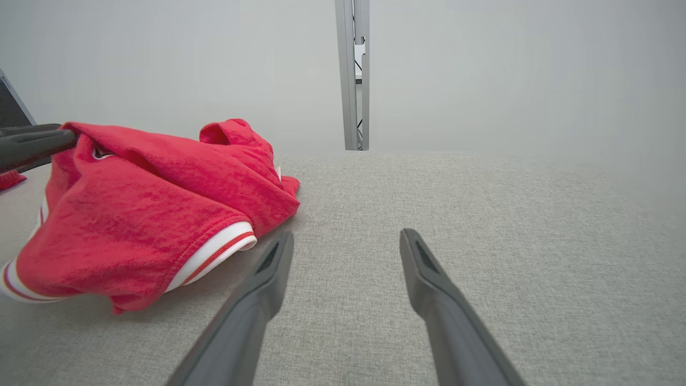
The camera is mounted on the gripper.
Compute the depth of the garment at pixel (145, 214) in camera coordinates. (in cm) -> 15.2 cm
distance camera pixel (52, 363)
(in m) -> 0.160 m
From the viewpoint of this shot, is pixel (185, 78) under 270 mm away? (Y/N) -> N
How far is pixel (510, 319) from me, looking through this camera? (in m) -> 0.169 m
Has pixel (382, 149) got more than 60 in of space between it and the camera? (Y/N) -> N
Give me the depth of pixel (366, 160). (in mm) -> 385 mm
